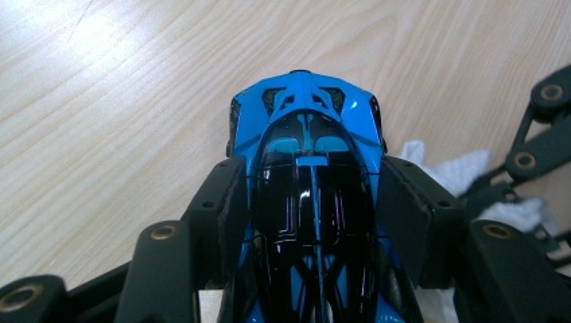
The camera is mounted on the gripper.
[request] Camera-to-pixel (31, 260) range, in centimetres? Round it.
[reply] Approximately 12 cm.
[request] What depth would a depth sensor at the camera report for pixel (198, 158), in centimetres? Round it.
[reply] Approximately 15 cm.
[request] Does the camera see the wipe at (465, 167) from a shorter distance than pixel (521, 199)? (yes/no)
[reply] No.
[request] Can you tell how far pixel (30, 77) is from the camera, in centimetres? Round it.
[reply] Approximately 17 cm.
